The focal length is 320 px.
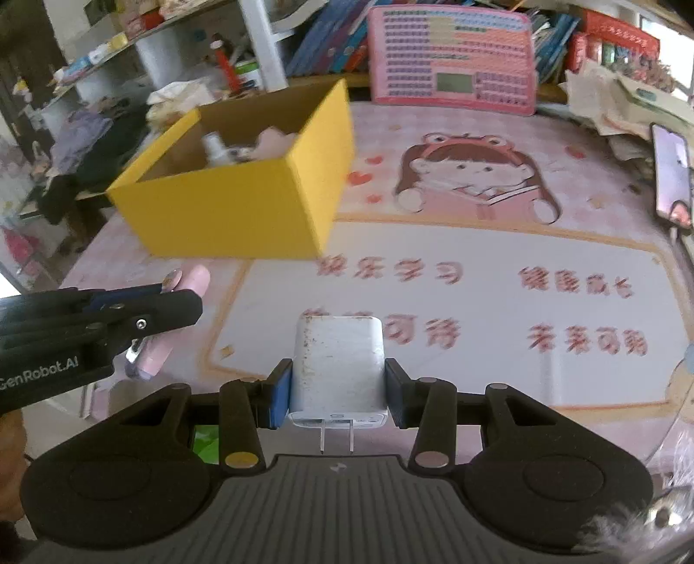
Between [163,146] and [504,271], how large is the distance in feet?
1.440

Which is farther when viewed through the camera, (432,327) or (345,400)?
(432,327)

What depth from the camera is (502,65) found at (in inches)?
16.93

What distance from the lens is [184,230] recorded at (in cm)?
32.2

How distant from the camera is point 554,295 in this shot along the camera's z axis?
248 mm

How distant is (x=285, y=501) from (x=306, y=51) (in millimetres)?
789

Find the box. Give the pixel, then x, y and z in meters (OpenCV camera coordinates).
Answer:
(234, 208), at (-0.094, -0.074, 0.283)

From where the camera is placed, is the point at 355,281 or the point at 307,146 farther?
the point at 355,281

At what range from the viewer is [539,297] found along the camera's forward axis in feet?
0.821

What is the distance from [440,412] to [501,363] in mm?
184

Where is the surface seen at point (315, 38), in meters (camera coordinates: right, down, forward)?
(-0.046, -0.553, 0.556)

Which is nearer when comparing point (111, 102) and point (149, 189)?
point (149, 189)

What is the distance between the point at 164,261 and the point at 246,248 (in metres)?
0.135

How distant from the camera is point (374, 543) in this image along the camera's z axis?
0.037 m

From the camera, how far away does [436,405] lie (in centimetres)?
7.9

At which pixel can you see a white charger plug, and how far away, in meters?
[338, 355], 0.131 meters

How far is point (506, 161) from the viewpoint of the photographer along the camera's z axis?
1.248ft

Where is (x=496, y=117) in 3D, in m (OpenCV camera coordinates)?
(0.288, -0.308, 0.469)

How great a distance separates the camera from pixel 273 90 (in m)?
0.604
